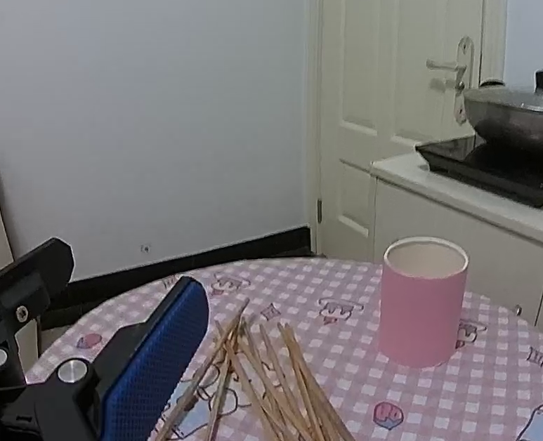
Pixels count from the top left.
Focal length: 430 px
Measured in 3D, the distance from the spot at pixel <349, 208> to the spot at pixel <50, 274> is 67.5 in.
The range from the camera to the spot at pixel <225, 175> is 73.2 in.
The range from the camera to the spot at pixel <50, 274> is 5.6 in.
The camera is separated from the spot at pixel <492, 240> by 23.0 in.
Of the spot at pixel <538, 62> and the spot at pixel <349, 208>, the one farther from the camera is the spot at pixel <349, 208>.
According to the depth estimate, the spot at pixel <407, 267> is 16.8 in from the camera.
